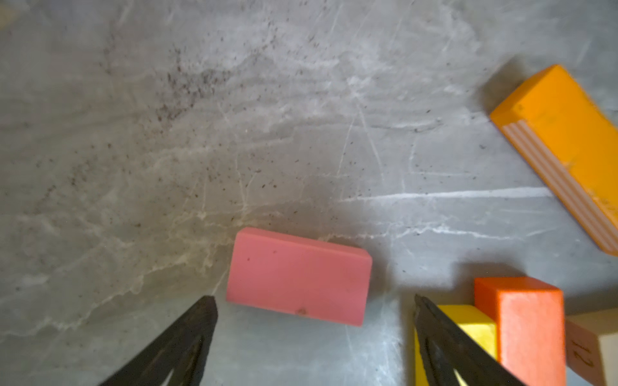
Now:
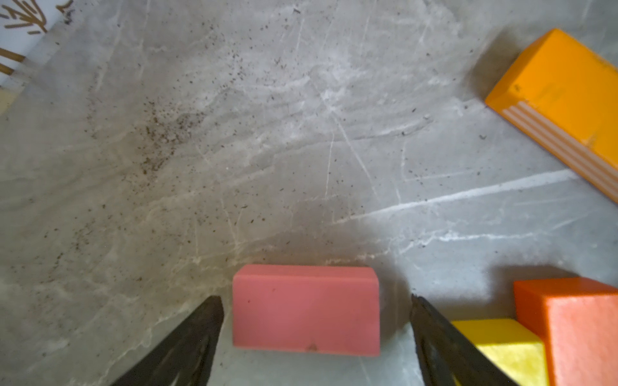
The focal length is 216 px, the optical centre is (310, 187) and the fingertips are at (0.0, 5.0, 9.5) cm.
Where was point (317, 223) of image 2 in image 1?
[326, 198]
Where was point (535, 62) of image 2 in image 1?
[537, 89]
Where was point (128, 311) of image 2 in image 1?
[121, 255]
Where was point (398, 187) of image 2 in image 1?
[404, 177]
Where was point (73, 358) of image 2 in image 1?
[52, 296]
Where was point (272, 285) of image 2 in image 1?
[274, 247]
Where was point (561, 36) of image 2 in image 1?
[561, 71]
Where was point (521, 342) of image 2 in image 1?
[479, 323]
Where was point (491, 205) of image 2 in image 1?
[480, 207]
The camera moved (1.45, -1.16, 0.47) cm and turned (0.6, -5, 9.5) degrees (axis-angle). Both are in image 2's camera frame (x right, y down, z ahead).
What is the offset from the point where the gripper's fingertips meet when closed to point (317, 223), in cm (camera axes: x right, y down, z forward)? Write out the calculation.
In image 1: (326, 198)
Lens distortion: small
Corrected for the turn = (326, 198) rotated by (-0.6, 5, -9.5) degrees = (347, 196)
Disparity in x = 347 - 317 = 30 px
Pixels from centre = 347 - 310 = 37 px
Depth = (focal length · move right - pixels from centre · move ahead) / disparity = (216 · 1.45 - 37 · 0.47) / 30 = (313.2 - 17.39) / 30 = 295.81 / 30 = 9.9 cm
Right of the camera = (x - centre x) · depth / focal length = (317 - 310) · 9.9 / 216 = 0.3 cm
Down from the camera = (y - centre y) · depth / focal length = (223 - 187) · 9.9 / 216 = 1.7 cm
From the fingertips = (right, down, depth) - fingertips = (0.3, 1.7, 9.9) - (0.0, 5.0, 9.5) = (0.3, -3.3, 0.4) cm
Between the fingers? no
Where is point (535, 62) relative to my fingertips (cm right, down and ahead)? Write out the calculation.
In image 1: (537, 89)
Lens distortion: small, but non-square pixels can throw off triangulation
Depth by eye ≈ 8.3 cm
Right of the camera ≈ 8.6 cm
Down from the camera ≈ -4.5 cm
From the fingertips = (right, down, depth) - fingertips = (8.6, -4.5, 8.3) - (0.0, 5.0, 9.5) = (8.6, -9.5, -1.2) cm
Between the fingers? no
